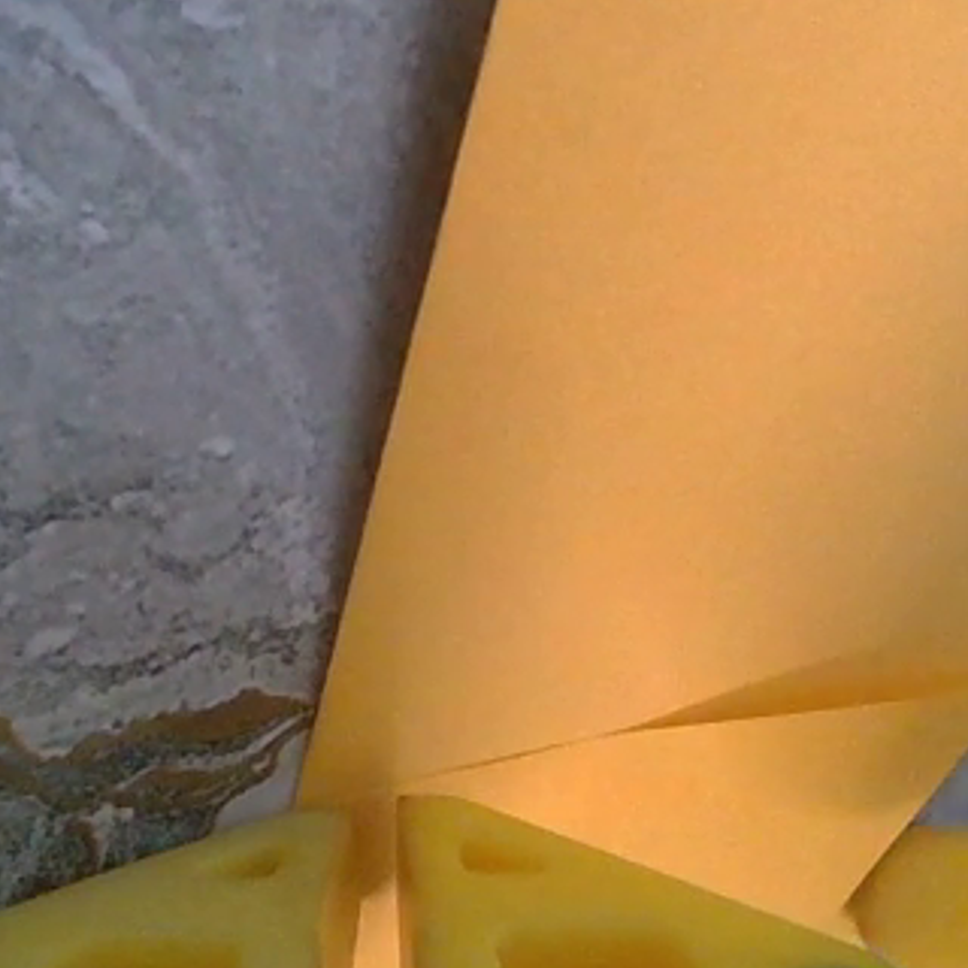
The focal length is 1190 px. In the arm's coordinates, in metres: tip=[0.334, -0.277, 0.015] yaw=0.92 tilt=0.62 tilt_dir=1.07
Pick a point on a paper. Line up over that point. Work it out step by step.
Paper: pixel (781, 234)
Spot straight below the gripper: (354, 858)
Offset right in the image ≈ 0.041 m
Offset up in the image ≈ 0.045 m
Image right, in the arm's axes = (cos(yaw), sin(yaw)) = (cos(0.92), sin(0.92)) = (0.606, 0.796)
Image up, in the arm's axes = (-sin(yaw), cos(yaw)) = (-0.796, 0.606)
Move = offset right * image right + offset up * image up = 0.041 * (0.606, 0.796) + 0.045 * (-0.796, 0.606) = (-0.011, 0.060) m
Target = tip + move = (0.334, -0.277) + (-0.011, 0.060) = (0.323, -0.217) m
Distance to move = sqrt((-0.011)^2 + 0.060^2) = 0.061 m
Lined up before the move (within 0.02 m)? 0.061 >= 0.02, so no
